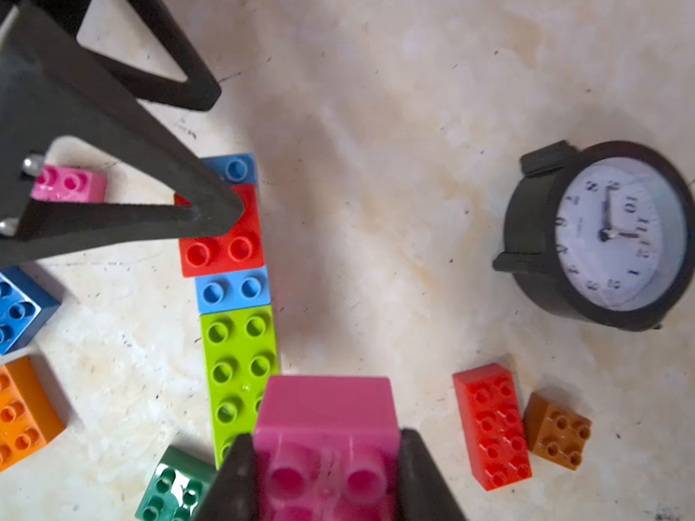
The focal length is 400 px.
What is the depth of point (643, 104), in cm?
29.5
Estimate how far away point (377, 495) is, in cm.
8.3
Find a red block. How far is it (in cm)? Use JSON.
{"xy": [497, 455], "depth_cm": 24.6}
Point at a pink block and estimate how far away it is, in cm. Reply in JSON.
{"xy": [327, 433], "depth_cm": 8.7}
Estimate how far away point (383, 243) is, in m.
0.268
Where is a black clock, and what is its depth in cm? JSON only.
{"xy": [599, 253], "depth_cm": 25.5}
